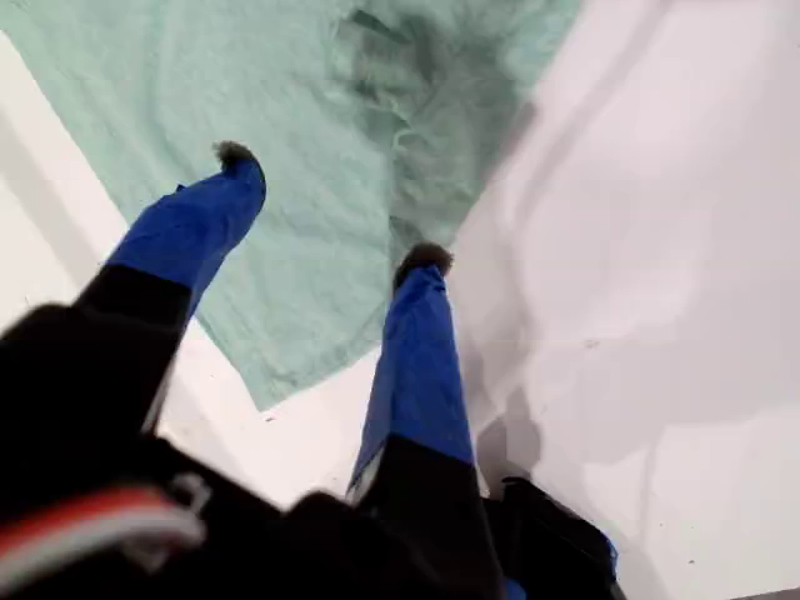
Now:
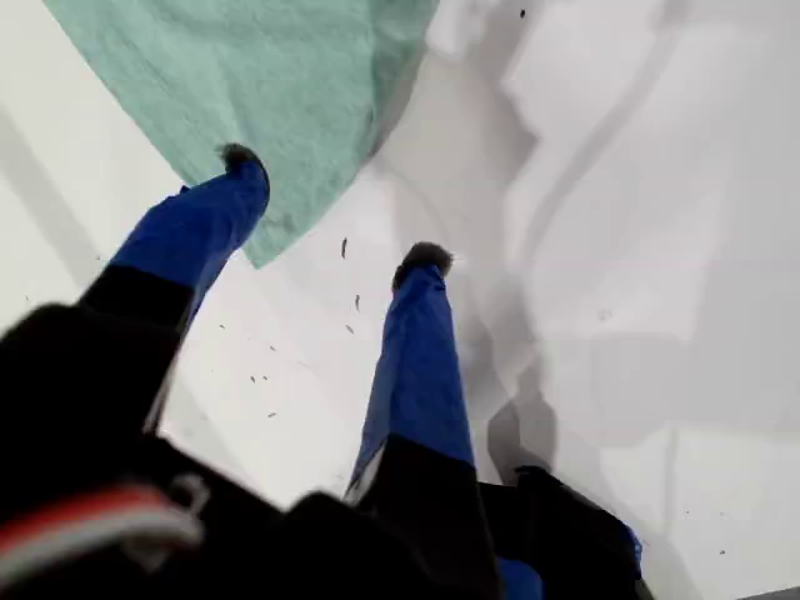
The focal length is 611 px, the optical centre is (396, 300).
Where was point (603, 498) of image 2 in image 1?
[583, 508]
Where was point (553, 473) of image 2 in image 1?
[537, 484]
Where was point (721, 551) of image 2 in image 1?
[690, 561]
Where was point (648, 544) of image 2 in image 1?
[623, 552]
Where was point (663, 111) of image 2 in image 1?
[652, 158]
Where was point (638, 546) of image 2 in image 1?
[614, 554]
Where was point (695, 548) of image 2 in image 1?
[668, 556]
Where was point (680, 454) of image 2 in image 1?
[657, 472]
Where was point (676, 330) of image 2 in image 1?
[658, 360]
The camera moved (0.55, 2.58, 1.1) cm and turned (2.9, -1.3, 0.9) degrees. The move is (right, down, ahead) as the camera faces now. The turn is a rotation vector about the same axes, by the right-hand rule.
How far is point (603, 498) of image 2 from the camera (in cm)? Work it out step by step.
Match in image 1: (583, 508)
Lens distortion: small
With the camera's turn undone = (583, 508) rotated by (-2.9, 1.3, -0.9) degrees = (606, 542)
Shift in y = 542 - 498 = 44 px
Pixels from centre = 542 - 300 = 242 px
Depth = (focal length · move down - pixels from centre · move ahead) / shift = (611 · 2.58 - 242 · 1.1) / 44 = (1576.38 - 266.2) / 44 = 1310.18 / 44 = 29.8 cm
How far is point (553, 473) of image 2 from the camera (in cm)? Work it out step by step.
Match in image 1: (537, 484)
Lens distortion: small
With the camera's turn undone = (537, 484) rotated by (-2.9, 1.3, -0.9) degrees = (557, 517)
Shift in y = 517 - 473 = 44 px
Pixels from centre = 517 - 300 = 217 px
Depth = (focal length · move down - pixels from centre · move ahead) / shift = (611 · 2.58 - 217 · 1.1) / 44 = (1576.38 - 238.7) / 44 = 1337.68 / 44 = 30.4 cm
